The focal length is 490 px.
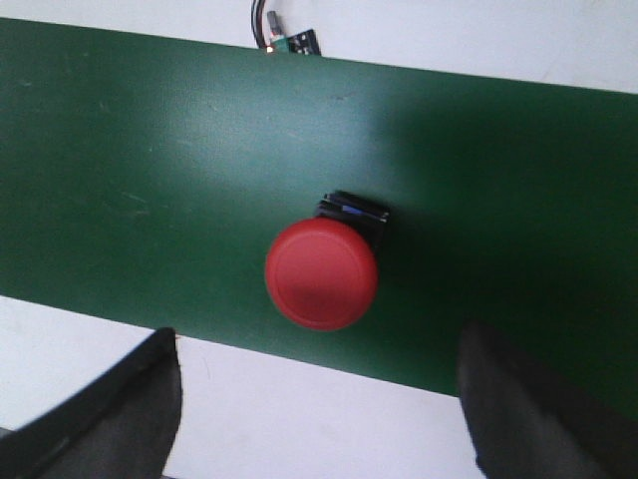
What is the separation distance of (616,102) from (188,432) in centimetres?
32.8

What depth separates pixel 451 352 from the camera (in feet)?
0.764

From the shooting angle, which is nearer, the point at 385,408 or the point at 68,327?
the point at 385,408

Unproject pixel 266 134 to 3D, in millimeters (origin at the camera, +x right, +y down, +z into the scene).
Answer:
(-23, -44, 231)

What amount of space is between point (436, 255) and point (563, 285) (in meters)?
0.056

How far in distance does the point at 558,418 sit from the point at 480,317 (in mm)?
159

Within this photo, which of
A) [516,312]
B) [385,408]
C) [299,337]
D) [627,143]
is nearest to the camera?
[627,143]

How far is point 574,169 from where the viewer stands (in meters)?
0.208

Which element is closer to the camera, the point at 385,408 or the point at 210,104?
the point at 210,104

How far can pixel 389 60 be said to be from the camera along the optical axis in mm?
268

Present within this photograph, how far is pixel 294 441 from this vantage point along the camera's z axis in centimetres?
33.8

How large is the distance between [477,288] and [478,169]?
5.4 centimetres

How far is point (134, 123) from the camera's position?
24.5 centimetres

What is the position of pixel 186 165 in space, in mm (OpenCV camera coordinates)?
(-64, -31, 242)

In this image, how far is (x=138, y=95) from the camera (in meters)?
0.242

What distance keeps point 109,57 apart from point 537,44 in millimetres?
213

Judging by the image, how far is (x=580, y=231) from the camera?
21.2 centimetres

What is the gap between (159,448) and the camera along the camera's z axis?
0.327 feet

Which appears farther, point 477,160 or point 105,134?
point 105,134

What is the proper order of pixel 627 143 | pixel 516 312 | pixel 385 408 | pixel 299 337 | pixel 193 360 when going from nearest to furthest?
pixel 627 143, pixel 516 312, pixel 299 337, pixel 385 408, pixel 193 360

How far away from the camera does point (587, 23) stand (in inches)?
9.56

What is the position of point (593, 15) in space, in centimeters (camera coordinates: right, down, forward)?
(13.5, -10.4, 24.1)

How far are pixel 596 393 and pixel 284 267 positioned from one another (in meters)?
0.161
